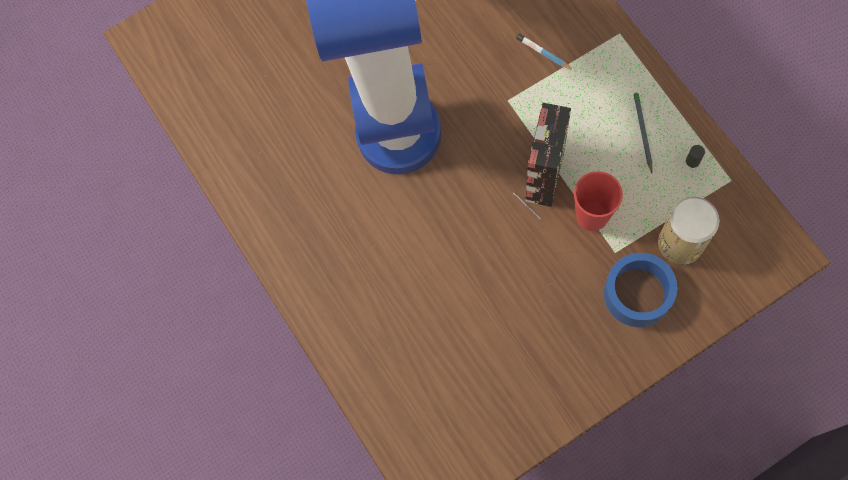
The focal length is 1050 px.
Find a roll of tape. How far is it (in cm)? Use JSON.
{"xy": [651, 267], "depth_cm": 151.3}
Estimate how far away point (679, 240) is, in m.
1.437
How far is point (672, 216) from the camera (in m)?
1.433
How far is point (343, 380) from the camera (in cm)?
152.2
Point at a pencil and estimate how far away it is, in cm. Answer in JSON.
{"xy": [543, 51], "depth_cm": 163.6}
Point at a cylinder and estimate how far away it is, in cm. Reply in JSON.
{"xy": [695, 156], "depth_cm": 153.9}
